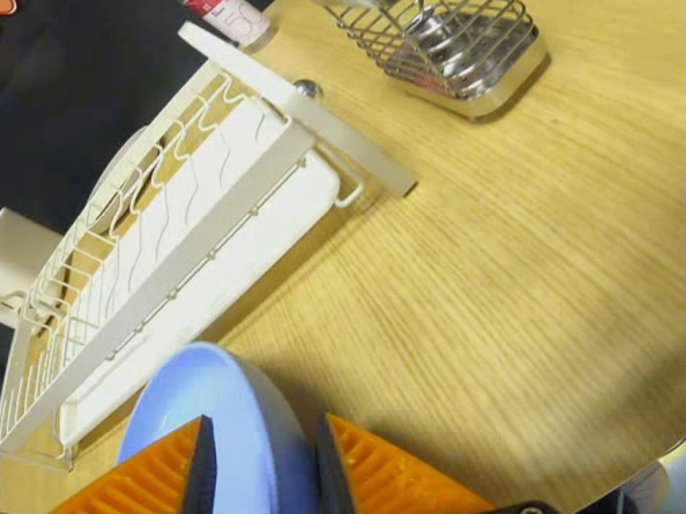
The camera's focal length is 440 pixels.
1. is the point at (x=554, y=7) behind the point at (x=582, y=414) depth-wise
Answer yes or no.
yes
2. Estimate depth: the point at (x=300, y=297).
0.279 metres
3. Tell me if the point at (x=116, y=151) is beyond 1.8 metres from the camera. Answer yes or no.
no
4. Report the depth value at the point at (x=461, y=343).
0.202 metres
5. How distant is the point at (x=582, y=414) from the point at (x=544, y=266)?
0.080 metres
6. camera distance: the point at (x=621, y=281) less than the point at (x=544, y=266)? Answer yes or no.
yes
